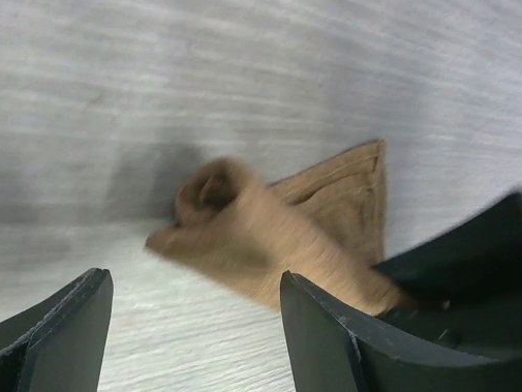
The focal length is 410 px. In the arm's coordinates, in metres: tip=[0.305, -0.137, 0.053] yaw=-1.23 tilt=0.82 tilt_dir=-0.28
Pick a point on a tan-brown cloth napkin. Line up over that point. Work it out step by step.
Tan-brown cloth napkin: pixel (243, 231)
Where the gripper would land: (164, 262)
Error right in the picture ≈ 0.021 m
Error up in the picture ≈ 0.017 m
Picture right, in the arm's axes = (cos(yaw), sin(yaw)) = (cos(-1.23), sin(-1.23)) = (0.334, -0.942)
Picture up, in the arm's axes = (-sin(yaw), cos(yaw)) = (0.942, 0.334)
Move = error right × picture right + error up × picture up = 0.021 × (0.334, -0.942) + 0.017 × (0.942, 0.334) = (0.023, -0.014) m
New position = tip + move = (0.305, -0.137) + (0.023, -0.014) = (0.328, -0.151) m
Distance to move = √(0.023² + (-0.014)²) = 0.027 m
Lined up before the move (within 0.02 m)? 0.027 ≥ 0.02, so no
